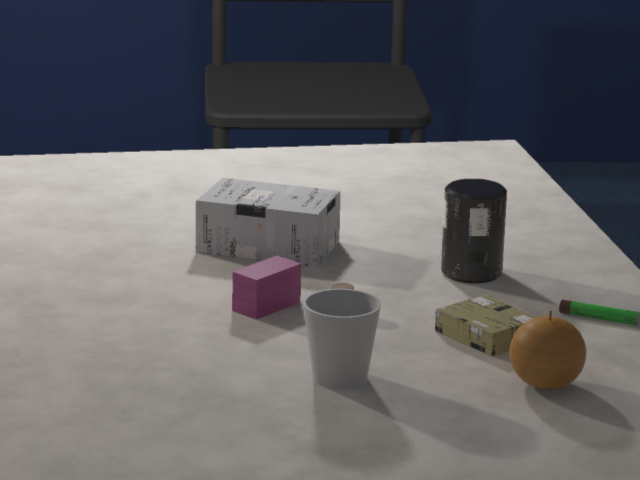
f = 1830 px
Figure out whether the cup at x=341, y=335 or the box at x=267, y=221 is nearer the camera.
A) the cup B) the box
A)
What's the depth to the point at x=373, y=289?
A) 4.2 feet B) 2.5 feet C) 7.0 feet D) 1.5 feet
C)
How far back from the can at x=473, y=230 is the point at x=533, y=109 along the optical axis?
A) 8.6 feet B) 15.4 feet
A)
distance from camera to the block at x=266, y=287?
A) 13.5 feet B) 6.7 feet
B)
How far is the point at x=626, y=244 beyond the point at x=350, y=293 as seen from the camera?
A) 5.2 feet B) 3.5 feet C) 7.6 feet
C)
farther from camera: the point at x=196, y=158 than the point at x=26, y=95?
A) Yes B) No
B)
